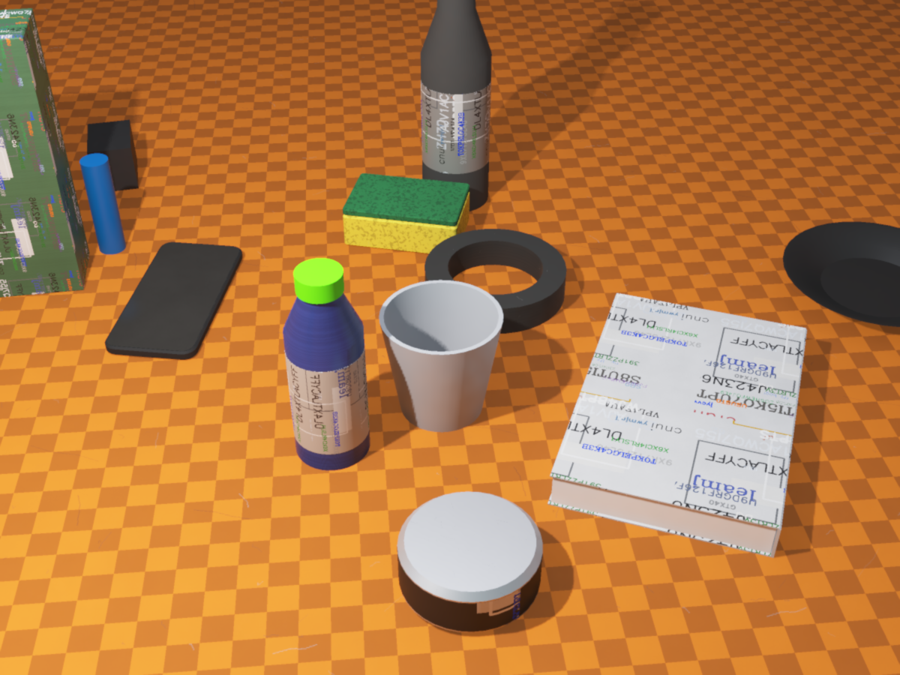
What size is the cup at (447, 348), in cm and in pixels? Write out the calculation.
Actual size ≈ 10.3 cm
Endpoints: (431, 281), (467, 424)
Apparent size = √((467 − 431)² + (424 − 281)²) = 147 px
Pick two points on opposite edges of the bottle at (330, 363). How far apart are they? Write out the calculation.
Actual size ≈ 4.9 cm
Endpoints: (286, 367), (365, 361)
Apparent size = √((365 − 286)² + (367 − 361)²) = 79 px
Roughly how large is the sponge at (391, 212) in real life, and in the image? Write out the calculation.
Actual size ≈ 10.7 cm
Endpoints: (343, 208), (468, 220)
Apparent size = √((468 − 343)² + (220 − 208)²) = 126 px
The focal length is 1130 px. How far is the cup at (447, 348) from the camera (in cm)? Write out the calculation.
Depth = focal length × actual size ÷ apparent size = 1130 × 10.3 ÷ 147 = 79.2 cm
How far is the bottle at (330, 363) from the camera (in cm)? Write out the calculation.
Depth = focal length × actual size ÷ apparent size = 1130 × 4.9 ÷ 79 = 70.1 cm
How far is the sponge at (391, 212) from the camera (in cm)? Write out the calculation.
Depth = focal length × actual size ÷ apparent size = 1130 × 10.7 ÷ 126 = 96.0 cm
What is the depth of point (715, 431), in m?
0.742
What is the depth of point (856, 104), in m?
1.178
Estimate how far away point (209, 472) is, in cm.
74.8
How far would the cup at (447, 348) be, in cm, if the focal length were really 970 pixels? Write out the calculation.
Depth = focal length × actual size ÷ apparent size = 970 × 10.3 ÷ 147 = 68.0 cm
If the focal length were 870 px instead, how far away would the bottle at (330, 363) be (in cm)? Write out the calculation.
Depth = focal length × actual size ÷ apparent size = 870 × 4.9 ÷ 79 = 54.0 cm
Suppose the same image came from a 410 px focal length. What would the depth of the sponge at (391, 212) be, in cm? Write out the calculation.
Depth = focal length × actual size ÷ apparent size = 410 × 10.7 ÷ 126 = 34.8 cm
